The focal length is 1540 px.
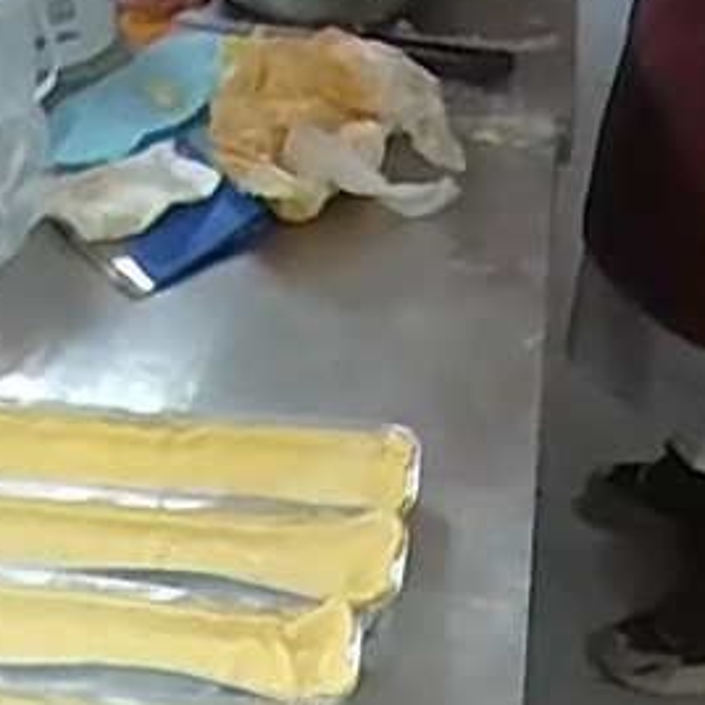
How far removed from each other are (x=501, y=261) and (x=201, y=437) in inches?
12.47

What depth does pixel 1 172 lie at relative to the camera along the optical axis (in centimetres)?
104.8

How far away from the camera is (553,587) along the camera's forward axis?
193.7 centimetres

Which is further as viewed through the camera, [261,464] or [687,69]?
[687,69]

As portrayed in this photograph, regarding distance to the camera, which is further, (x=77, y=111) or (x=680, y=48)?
(x=680, y=48)

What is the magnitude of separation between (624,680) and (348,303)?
85.8 cm

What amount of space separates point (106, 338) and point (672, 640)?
0.943 meters

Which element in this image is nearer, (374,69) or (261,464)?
(261,464)

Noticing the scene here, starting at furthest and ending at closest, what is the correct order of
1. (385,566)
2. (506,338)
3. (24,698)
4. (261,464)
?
(506,338), (261,464), (385,566), (24,698)

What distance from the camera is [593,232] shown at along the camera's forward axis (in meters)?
1.704

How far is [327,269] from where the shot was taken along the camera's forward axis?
107.6cm

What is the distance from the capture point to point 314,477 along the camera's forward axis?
853mm

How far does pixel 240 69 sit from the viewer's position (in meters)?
1.173

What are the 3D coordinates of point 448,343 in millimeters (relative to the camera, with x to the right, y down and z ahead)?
(62, -6, 999)

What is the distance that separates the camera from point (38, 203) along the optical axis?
1.055 meters

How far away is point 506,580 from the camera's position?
2.609 ft

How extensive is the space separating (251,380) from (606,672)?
91.0 cm

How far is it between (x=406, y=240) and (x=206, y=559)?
1.187 ft

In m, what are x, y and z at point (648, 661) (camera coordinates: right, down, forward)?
(0.337, 0.352, 1.740)

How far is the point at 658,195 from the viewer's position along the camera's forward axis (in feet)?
5.269

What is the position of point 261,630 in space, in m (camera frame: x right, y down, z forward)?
(-0.045, 0.137, 0.750)

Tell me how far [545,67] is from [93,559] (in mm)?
655

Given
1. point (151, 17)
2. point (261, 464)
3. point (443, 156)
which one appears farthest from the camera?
point (151, 17)
